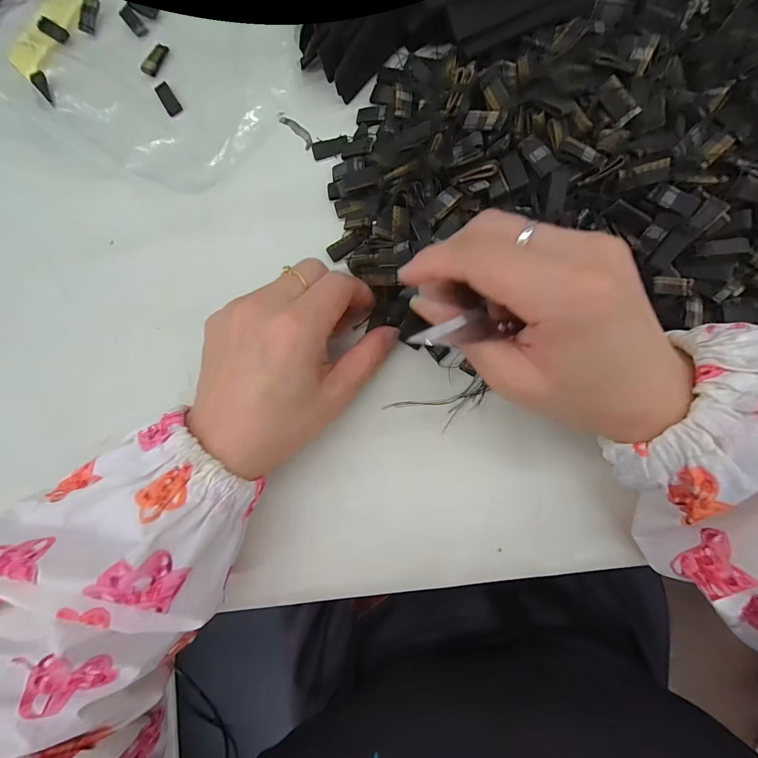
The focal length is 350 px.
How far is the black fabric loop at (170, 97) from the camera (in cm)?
24.8
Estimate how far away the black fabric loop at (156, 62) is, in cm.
25.0
